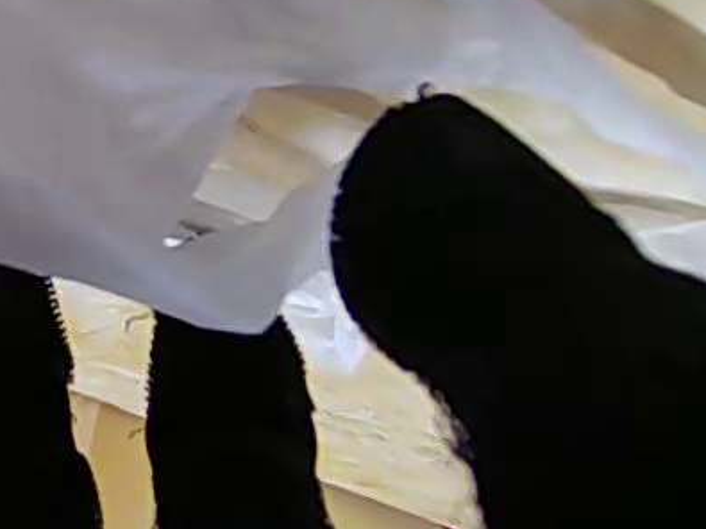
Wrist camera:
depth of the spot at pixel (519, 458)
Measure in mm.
70 millimeters.

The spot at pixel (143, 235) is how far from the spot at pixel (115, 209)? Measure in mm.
4 millimeters.

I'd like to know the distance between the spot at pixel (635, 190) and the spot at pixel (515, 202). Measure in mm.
84 millimeters.

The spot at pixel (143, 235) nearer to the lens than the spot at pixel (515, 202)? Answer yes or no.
No.

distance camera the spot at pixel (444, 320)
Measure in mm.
76 millimeters.

